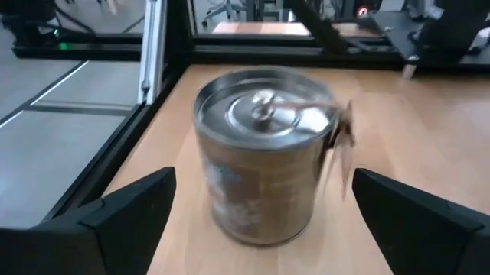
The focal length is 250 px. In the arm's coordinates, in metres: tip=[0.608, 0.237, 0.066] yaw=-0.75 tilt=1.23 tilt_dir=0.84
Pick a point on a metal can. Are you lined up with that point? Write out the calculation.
Metal can: pixel (262, 141)
Where the gripper would land if lowered straight down: (268, 256)
Error right in the image ≈ -0.002 m
Error up in the image ≈ 0.012 m
Image right, in the arm's axes = (cos(yaw), sin(yaw)) = (cos(-0.75), sin(-0.75)) = (0.732, -0.682)
Image up, in the arm's axes = (-sin(yaw), cos(yaw)) = (0.682, 0.732)
Move = error right × image right + error up × image up = -0.002 × (0.732, -0.682) + 0.012 × (0.682, 0.732) = (0.007, 0.010) m
Target = tip + move = (0.608, 0.237) + (0.007, 0.010) = (0.615, 0.247) m
Length of the move = √(0.007² + 0.010²) = 0.012 m
Lined up (within 0.02 m)? 0.012 < 0.02, so yes
